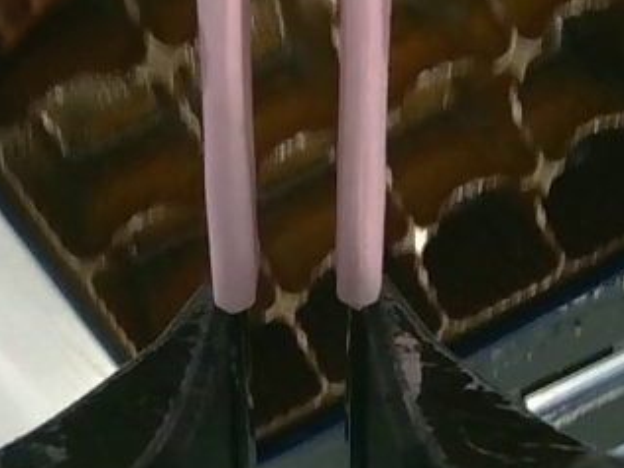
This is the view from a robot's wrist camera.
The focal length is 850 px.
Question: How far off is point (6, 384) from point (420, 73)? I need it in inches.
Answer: 7.0 inches

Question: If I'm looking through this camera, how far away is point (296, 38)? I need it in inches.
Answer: 9.5 inches

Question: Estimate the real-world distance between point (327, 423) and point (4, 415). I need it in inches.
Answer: 4.6 inches

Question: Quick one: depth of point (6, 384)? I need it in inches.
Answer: 11.6 inches

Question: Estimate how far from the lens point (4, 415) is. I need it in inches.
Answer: 11.9 inches

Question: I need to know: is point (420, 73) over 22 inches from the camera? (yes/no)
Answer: No

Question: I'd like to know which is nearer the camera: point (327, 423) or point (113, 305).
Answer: Point (113, 305)

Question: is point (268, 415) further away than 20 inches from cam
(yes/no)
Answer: No

